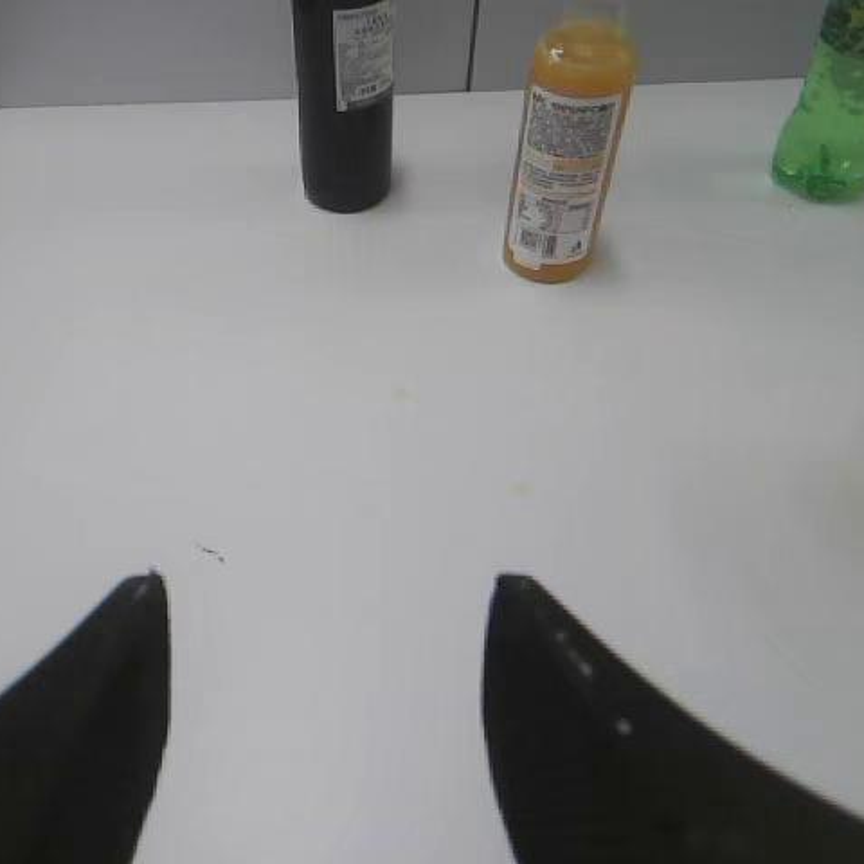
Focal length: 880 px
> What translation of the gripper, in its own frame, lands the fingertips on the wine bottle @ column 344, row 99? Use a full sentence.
Measured from the fingertips in gripper coordinates, the wine bottle @ column 344, row 99 lies 1.5 cm right, 5.9 cm up and 44.2 cm forward.
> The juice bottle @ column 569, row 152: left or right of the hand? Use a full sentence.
Relative to the gripper, the juice bottle @ column 569, row 152 is on the right.
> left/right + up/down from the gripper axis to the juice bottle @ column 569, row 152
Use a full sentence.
The alignment correction needed for the juice bottle @ column 569, row 152 in the tool frame is 12.6 cm right and 3.6 cm up.
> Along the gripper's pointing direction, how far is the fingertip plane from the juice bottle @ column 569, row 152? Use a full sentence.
Only counting the approach direction, the juice bottle @ column 569, row 152 is forward of the fingertip plane by 36.4 cm.
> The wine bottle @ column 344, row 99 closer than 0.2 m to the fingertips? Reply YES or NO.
NO
